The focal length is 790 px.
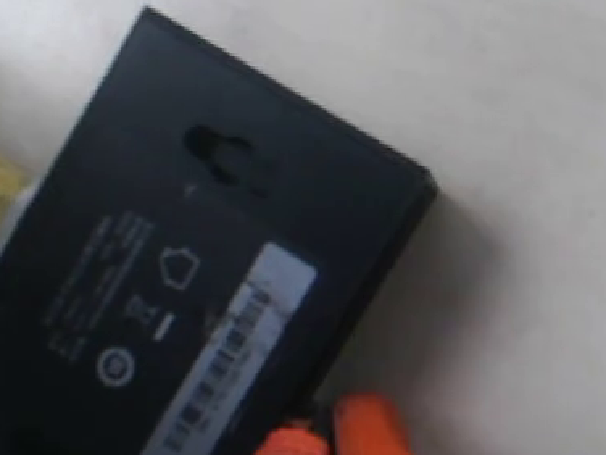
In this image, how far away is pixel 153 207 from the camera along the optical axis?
0.377ft

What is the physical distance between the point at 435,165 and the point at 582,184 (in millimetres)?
24

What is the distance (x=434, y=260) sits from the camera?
0.13 metres

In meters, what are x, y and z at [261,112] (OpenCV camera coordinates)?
(-0.006, -0.016, 0.112)

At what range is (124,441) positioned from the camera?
0.374 feet

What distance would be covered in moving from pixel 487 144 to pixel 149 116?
0.06 m

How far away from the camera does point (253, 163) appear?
4.40 inches

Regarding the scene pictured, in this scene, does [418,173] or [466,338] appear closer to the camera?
[418,173]

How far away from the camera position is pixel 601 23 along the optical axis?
12.8 centimetres

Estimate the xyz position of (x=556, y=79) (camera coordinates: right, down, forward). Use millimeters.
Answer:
(41, -24, 129)

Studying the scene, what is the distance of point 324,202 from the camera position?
4.30 inches

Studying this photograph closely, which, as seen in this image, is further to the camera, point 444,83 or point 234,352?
point 444,83

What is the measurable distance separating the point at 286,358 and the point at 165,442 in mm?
21

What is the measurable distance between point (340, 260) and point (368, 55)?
0.04m

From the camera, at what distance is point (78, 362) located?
116 millimetres

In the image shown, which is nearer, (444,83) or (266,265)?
(266,265)

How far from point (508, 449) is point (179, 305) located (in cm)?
5.7

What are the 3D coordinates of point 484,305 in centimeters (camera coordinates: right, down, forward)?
(3.0, 1.3, 12.8)

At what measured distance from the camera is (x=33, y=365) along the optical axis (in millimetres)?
118

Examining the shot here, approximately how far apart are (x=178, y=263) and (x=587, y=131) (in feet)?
0.22

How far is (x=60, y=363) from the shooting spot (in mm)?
117
